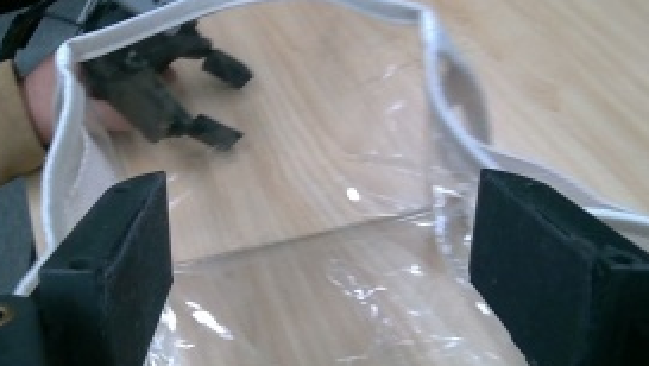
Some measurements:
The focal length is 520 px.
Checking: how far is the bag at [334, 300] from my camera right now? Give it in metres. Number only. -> 0.346
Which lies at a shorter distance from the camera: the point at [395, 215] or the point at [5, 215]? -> point at [395, 215]
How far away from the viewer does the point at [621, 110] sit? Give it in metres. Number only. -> 0.426
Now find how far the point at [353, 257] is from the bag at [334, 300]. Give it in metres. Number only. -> 0.033
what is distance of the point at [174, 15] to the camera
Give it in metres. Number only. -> 0.245
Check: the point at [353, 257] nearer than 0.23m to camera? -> no
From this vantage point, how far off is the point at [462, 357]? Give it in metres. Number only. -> 0.327
